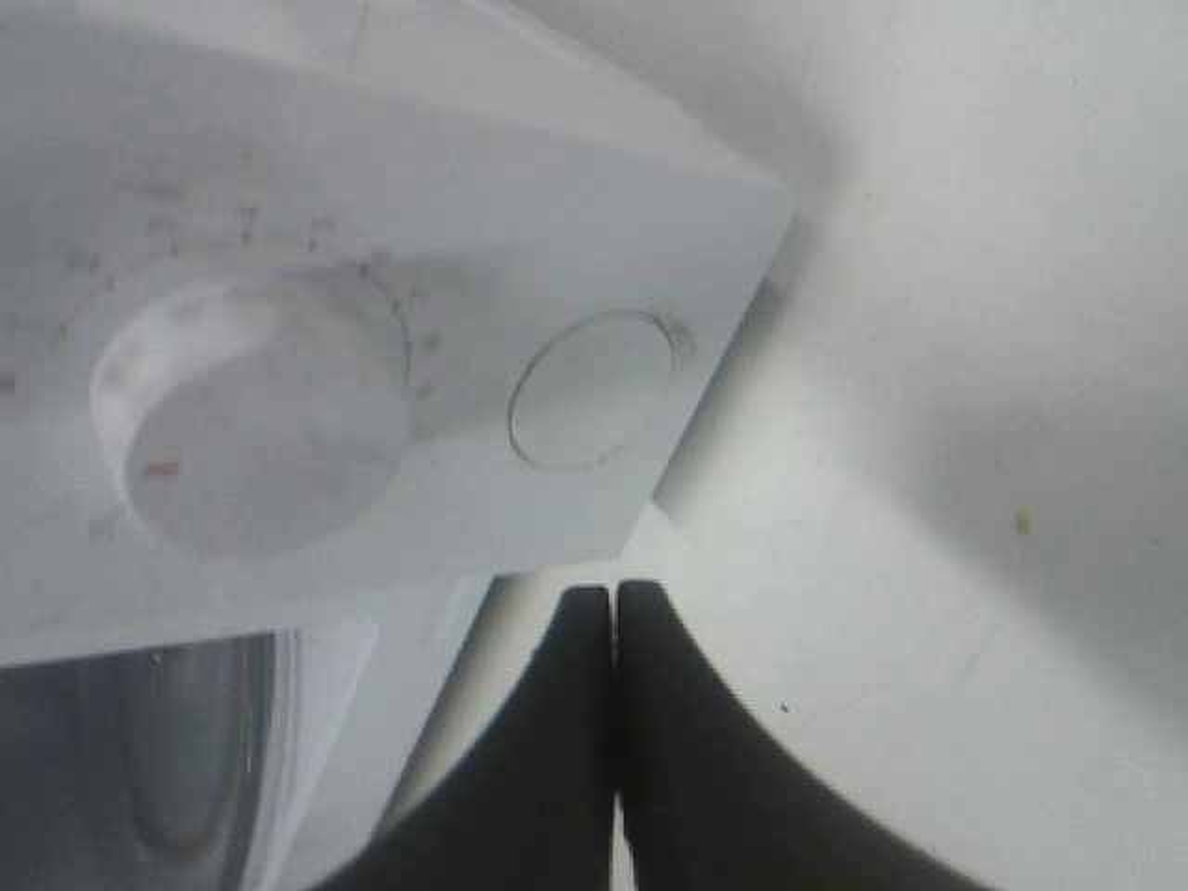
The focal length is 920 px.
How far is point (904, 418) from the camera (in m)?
0.17
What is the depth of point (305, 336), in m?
0.12
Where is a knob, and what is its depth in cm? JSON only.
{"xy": [251, 418], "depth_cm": 11.4}
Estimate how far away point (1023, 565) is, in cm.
15.2
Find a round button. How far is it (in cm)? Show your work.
Pixel: (591, 390)
Opposite edges: (523, 458), (660, 322)
Span in the image = √((660 − 523)² + (458 − 322)²) = 193 px
Actual span ≈ 3.5 cm
Depth = focal length × actual span / span in the image = 920 × 3.5 / 193 = 16.7 cm
